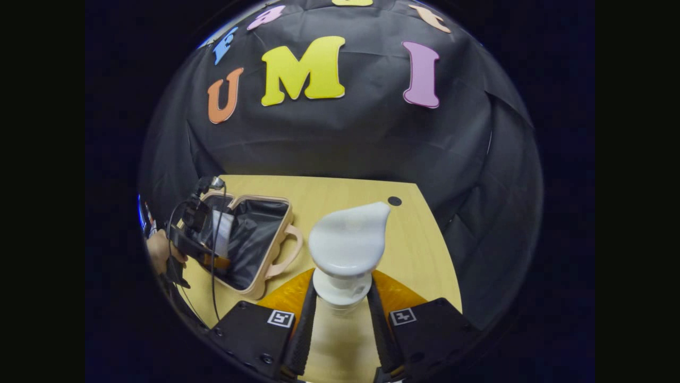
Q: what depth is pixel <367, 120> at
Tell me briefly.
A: Pixel <367, 120> sits about 56.6 cm away.
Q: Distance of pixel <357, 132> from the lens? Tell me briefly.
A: Somewhere near 60.5 cm.
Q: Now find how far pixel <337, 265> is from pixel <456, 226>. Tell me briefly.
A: 112.0 cm
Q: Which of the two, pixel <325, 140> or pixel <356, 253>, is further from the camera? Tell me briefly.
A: Farther: pixel <325, 140>
